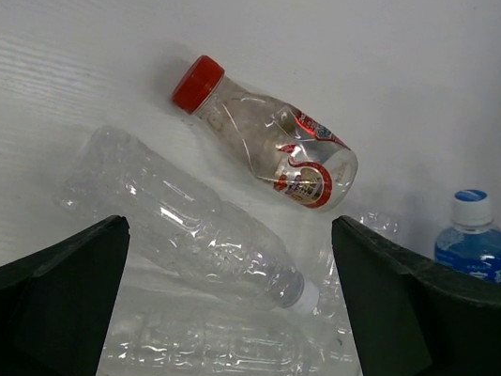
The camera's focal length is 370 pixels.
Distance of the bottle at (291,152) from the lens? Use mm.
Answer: 270
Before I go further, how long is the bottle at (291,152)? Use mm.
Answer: 145
